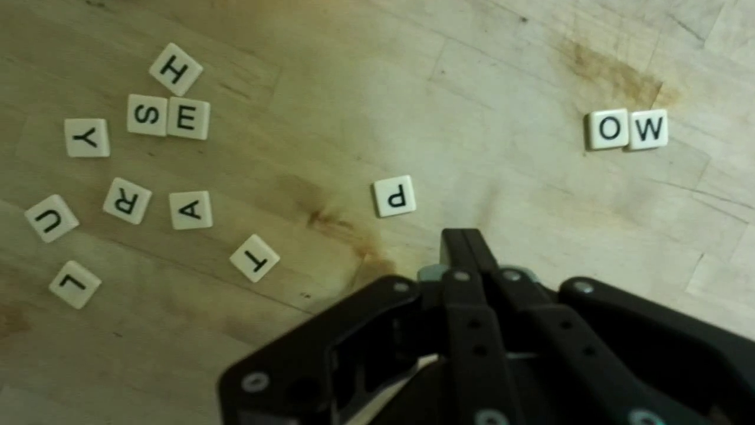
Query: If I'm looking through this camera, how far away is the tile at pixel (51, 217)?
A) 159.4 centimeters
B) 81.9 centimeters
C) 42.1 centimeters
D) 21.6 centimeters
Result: D
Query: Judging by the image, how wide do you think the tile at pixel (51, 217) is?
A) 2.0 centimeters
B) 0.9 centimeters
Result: A
